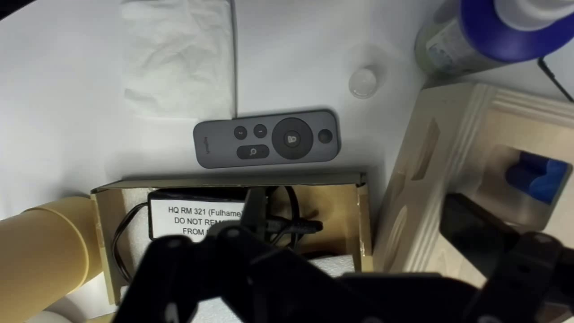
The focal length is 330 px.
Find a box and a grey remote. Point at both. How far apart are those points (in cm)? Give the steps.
Box: pixel (332, 193), depth ≈ 30.5 cm
Grey remote: pixel (296, 137), depth ≈ 30.3 cm
Offset across the image ≈ 6.2 cm
Depth offset = 30.5 − 30.3 = 0.2 cm
Straight-line distance = √(offset across the image² + depth offset²) = √(6.2² + 0.2²) = 6.2 cm
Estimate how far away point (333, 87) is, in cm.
29.3
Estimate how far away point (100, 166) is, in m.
0.361
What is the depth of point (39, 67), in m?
0.351
